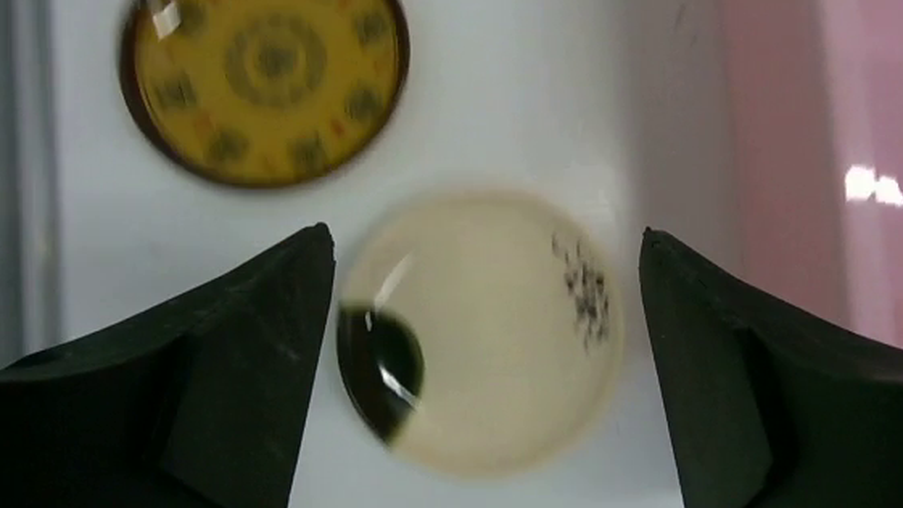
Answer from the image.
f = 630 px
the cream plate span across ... 153 mm
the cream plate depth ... 343 mm
